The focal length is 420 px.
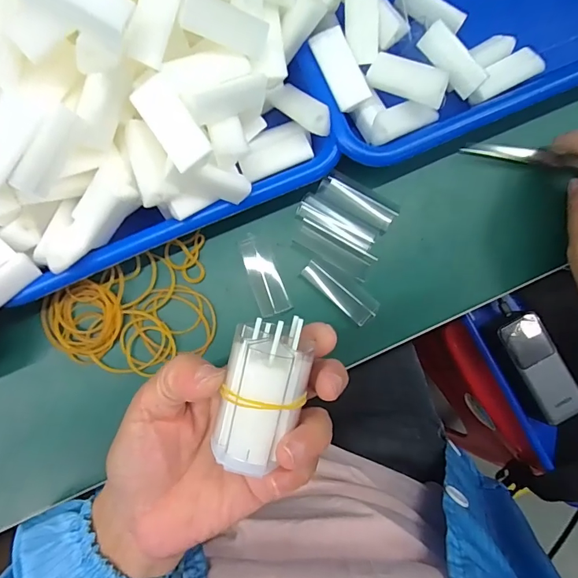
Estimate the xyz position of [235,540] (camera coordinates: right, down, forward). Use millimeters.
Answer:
(-35, 164, 274)

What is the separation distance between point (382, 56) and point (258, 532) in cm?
31.2

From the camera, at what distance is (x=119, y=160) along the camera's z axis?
233mm

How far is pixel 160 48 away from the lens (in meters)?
0.202

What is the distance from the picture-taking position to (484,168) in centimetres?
28.8

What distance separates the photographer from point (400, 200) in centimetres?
28.1

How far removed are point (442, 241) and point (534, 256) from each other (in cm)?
6.5

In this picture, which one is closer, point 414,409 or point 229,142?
point 229,142

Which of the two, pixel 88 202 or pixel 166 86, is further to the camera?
pixel 88 202

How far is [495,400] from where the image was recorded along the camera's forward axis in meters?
0.531

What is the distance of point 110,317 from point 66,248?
0.053m

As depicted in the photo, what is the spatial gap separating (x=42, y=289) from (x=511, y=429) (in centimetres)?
53.7

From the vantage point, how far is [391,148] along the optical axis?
25.5 centimetres

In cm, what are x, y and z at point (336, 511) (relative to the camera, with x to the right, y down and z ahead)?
(3.3, 15.6, 29.5)

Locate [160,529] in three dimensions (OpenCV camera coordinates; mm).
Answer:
(-64, 120, 211)

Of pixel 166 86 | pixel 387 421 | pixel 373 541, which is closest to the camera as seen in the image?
pixel 166 86

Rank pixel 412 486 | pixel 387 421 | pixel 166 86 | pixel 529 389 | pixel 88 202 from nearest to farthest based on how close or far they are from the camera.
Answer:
pixel 166 86 → pixel 88 202 → pixel 412 486 → pixel 387 421 → pixel 529 389

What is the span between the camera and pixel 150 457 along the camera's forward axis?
0.206 metres

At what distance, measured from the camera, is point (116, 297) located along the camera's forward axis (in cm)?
26.8

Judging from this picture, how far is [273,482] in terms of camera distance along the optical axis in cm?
18.1

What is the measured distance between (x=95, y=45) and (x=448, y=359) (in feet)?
1.739

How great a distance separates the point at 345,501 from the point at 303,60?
0.983ft

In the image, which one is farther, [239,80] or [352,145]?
[352,145]
